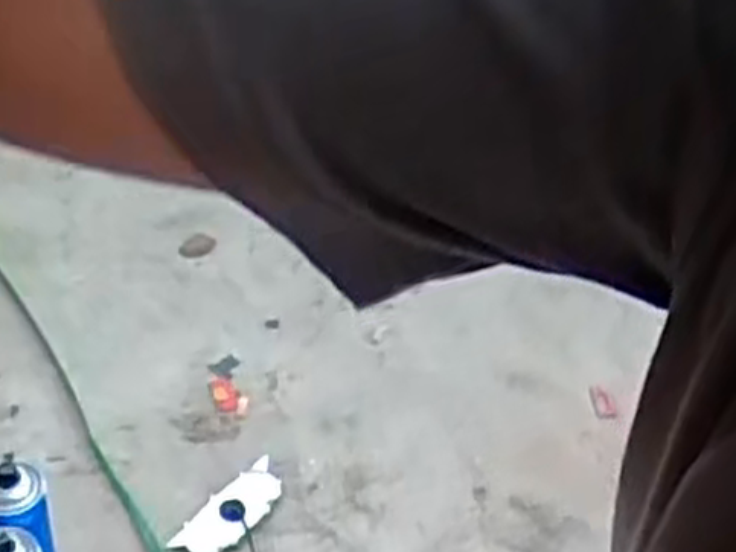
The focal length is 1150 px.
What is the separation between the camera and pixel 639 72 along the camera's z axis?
218mm

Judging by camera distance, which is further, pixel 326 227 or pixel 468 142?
pixel 326 227

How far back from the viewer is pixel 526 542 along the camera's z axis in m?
1.18

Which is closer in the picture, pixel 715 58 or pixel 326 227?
pixel 715 58

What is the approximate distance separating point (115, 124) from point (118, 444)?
3.218 feet

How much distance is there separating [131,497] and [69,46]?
0.97 meters

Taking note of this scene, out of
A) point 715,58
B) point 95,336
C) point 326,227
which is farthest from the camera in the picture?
point 95,336

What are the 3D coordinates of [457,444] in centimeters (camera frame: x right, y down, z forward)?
(9.7, 18.3, 125.6)

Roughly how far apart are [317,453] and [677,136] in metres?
1.02

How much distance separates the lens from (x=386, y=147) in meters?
0.23

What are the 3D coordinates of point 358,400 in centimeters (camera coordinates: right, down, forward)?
(-1.0, 13.7, 127.0)

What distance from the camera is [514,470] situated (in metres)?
1.24

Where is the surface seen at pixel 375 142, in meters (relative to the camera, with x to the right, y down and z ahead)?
(0.001, -0.026, 0.233)

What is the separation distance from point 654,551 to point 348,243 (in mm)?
106

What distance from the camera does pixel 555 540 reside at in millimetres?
1188

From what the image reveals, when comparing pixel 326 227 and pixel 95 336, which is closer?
pixel 326 227

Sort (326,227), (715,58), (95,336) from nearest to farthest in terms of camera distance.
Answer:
1. (715,58)
2. (326,227)
3. (95,336)

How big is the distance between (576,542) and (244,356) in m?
0.41

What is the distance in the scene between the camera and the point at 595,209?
261mm

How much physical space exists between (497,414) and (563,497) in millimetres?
123

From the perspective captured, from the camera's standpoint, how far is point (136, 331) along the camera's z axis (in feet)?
4.13

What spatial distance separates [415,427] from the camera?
49.66 inches

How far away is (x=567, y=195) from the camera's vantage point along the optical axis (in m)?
0.26
